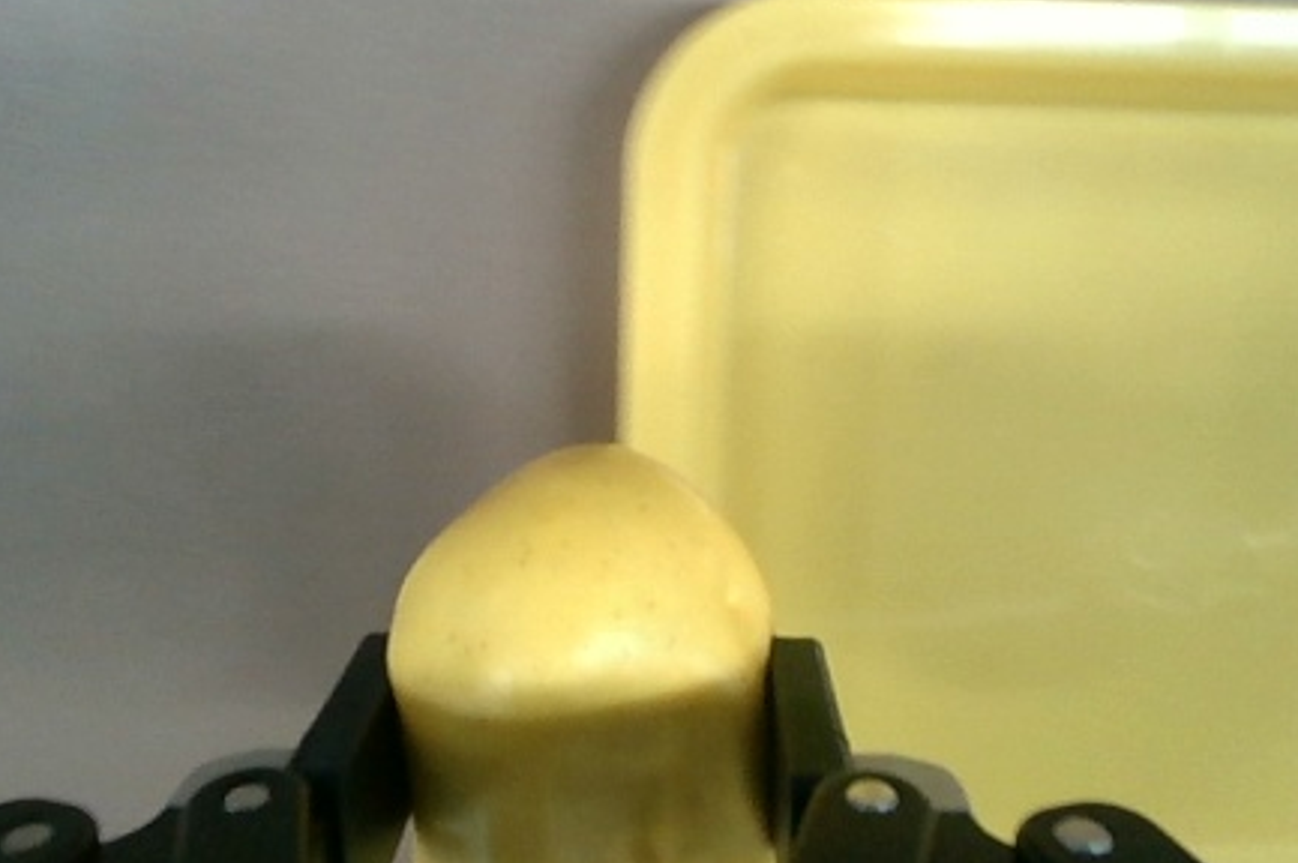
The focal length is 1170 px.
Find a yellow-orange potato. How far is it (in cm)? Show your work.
Position in the image: (580, 600)
Edges: (406, 746), (762, 721)
Span in the image = √((762 − 406)² + (746 − 721)²) = 357 px
Real span ≈ 4.1 cm
Depth = focal length × real span ÷ span in the image = 1170 × 4.1 ÷ 357 = 13.4 cm
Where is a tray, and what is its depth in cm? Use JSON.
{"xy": [1137, 55], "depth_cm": 24.1}
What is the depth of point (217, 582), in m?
0.282
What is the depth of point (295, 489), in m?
0.277
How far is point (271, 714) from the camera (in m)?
0.290
